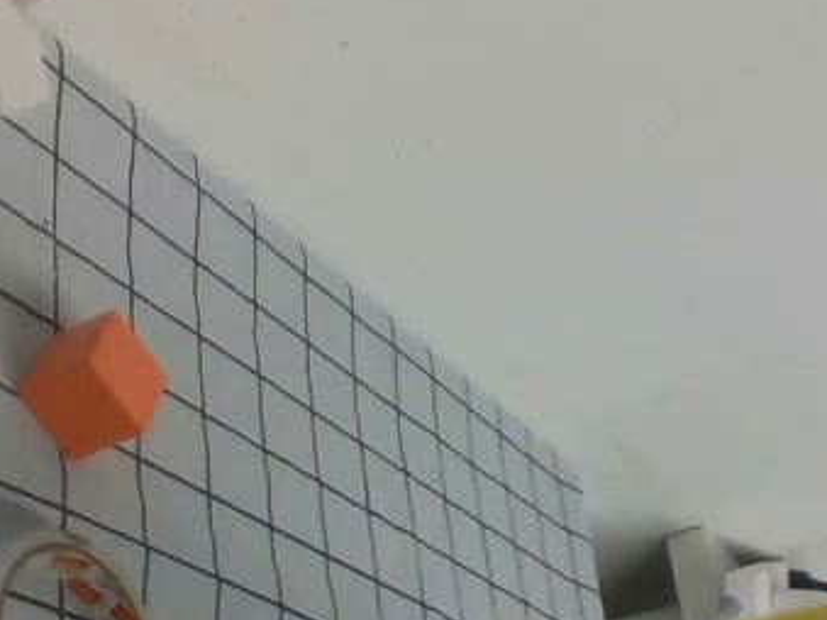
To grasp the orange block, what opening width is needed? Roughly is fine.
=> about 2 inches
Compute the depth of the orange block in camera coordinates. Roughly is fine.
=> about 21 inches
